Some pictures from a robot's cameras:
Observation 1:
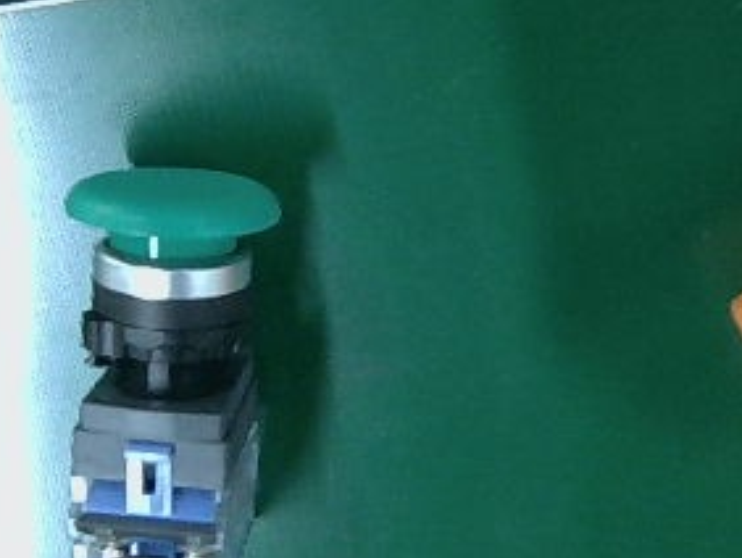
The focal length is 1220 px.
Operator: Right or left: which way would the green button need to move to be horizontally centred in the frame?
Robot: Right.
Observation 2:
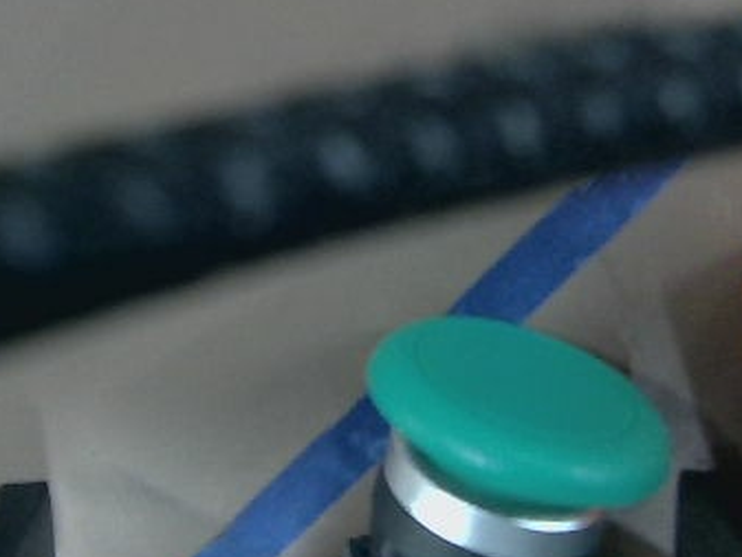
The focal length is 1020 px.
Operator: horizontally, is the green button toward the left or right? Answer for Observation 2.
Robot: Right.
